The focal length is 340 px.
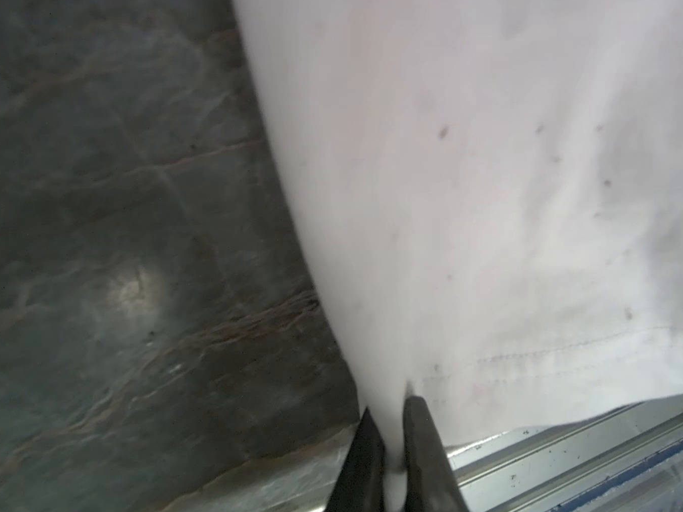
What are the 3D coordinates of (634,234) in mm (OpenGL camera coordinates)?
(83, 6, -84)

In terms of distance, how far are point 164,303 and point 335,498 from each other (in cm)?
5.4

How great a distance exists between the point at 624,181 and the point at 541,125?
0.03 m

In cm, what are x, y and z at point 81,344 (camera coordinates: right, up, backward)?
(-5.6, -1.8, -8.5)

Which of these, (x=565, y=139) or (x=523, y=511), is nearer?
(x=565, y=139)

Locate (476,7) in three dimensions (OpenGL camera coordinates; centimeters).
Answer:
(2.9, 5.0, -6.6)

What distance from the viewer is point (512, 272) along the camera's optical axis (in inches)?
3.54

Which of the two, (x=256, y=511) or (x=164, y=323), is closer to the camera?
(x=164, y=323)

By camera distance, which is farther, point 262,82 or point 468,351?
point 468,351

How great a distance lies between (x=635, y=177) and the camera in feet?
0.26

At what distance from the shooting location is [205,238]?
0.08 m

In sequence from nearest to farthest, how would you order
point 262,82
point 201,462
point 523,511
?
point 262,82 → point 201,462 → point 523,511

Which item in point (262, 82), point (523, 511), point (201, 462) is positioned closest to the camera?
point (262, 82)

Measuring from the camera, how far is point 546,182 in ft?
0.26

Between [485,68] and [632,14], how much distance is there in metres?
0.04

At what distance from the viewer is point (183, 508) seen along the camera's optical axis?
105 millimetres

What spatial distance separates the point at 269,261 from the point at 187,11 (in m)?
0.05

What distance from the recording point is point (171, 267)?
0.274 ft

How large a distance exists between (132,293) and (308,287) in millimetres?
38

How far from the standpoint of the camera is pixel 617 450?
147mm

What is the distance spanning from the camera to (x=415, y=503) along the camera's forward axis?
2.56 inches

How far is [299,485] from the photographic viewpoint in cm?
11.2
